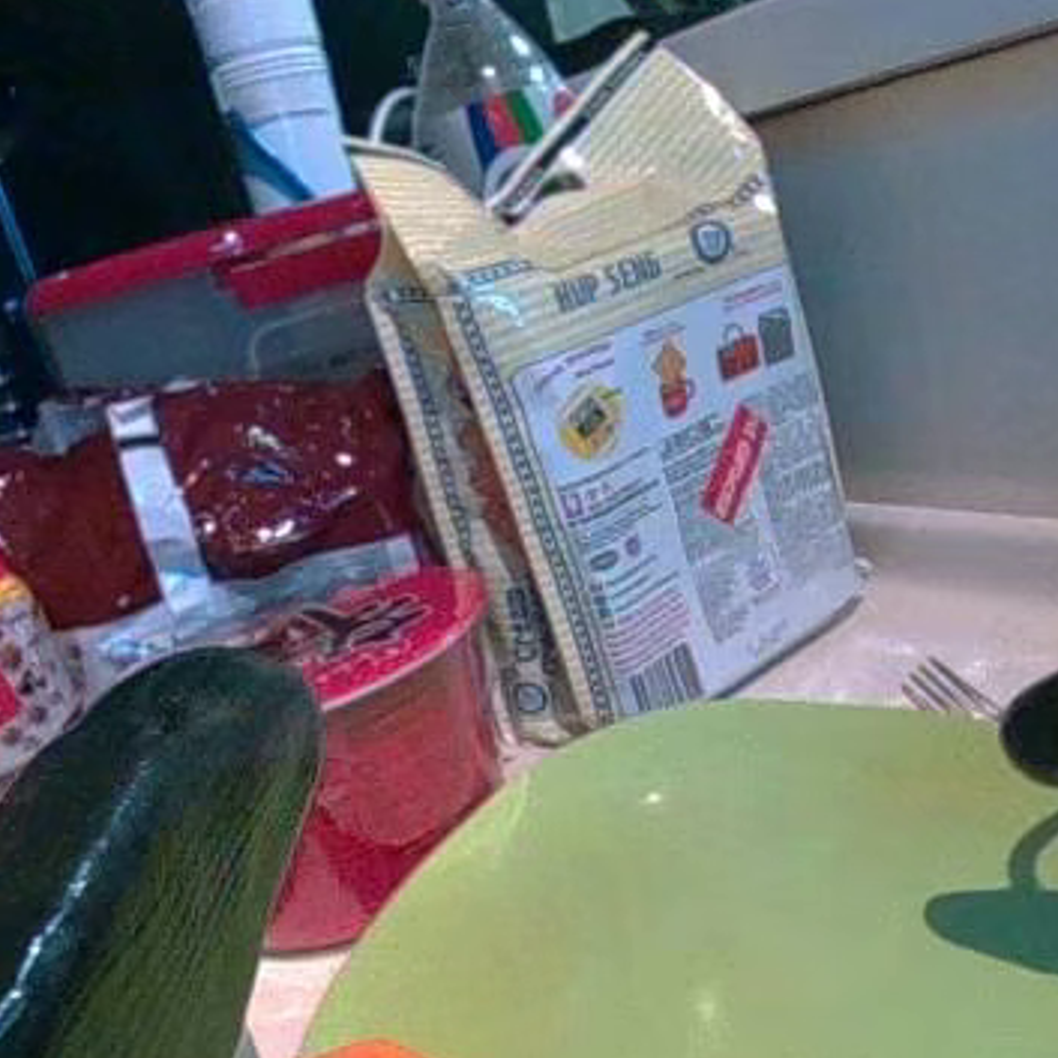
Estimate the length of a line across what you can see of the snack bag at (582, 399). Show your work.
Actual span ≈ 15.3 cm
Edge pixels: (418, 450), (808, 331)
Span in the image = sqrt((808 - 418)^2 + (450 - 331)^2) = 408 px
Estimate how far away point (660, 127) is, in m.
0.454
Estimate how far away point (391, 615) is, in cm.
40.1
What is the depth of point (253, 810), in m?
0.086
